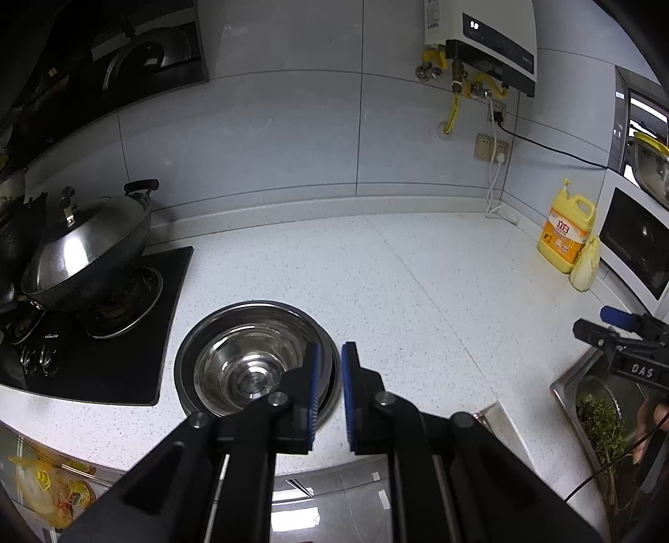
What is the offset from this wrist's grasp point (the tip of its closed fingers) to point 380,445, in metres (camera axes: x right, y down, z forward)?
(0.015, 0.016, -0.064)

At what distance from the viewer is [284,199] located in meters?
0.598

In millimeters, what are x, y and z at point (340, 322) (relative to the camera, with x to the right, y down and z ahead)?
(13, 60, 369)

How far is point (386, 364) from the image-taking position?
31.2cm

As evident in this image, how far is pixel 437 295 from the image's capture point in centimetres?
41.8

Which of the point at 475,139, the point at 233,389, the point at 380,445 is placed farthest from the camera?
the point at 475,139

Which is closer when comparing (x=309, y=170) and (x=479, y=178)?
(x=309, y=170)

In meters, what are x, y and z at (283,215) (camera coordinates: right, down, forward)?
(-0.119, -0.162, 0.610)

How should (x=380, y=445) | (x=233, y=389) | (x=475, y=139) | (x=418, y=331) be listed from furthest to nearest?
(x=475, y=139) → (x=418, y=331) → (x=233, y=389) → (x=380, y=445)

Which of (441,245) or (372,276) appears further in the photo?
(441,245)

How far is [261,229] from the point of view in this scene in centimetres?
59.4

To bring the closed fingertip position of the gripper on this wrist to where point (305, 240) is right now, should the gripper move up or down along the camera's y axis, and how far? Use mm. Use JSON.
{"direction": "up", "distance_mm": 123}

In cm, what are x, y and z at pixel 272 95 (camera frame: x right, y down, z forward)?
(-12.8, -39.9, 43.6)

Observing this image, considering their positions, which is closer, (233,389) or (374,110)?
(233,389)

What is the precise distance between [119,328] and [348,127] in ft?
2.053

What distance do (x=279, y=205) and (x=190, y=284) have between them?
0.286 metres

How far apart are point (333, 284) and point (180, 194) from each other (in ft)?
1.398

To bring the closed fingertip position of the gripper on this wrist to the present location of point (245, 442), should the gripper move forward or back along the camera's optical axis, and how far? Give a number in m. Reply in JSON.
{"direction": "back", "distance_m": 0.073}

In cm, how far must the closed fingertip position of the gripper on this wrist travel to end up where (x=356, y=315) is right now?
25.2

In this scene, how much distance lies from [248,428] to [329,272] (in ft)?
1.329

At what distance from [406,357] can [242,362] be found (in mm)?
209

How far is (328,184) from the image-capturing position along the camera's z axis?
23.78 inches

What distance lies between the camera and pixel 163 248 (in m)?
0.532

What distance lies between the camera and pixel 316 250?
521 mm

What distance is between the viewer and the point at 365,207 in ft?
2.141

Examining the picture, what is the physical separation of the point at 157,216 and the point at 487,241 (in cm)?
85.9

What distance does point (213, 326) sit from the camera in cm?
29.5
